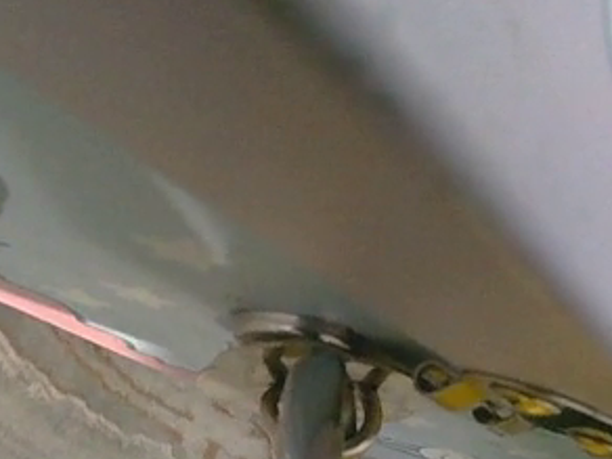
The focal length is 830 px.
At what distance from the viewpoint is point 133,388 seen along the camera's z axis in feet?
0.387

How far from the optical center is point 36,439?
0.344ft

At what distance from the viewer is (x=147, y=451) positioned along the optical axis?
0.396 ft

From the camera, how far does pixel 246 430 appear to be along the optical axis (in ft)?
0.454
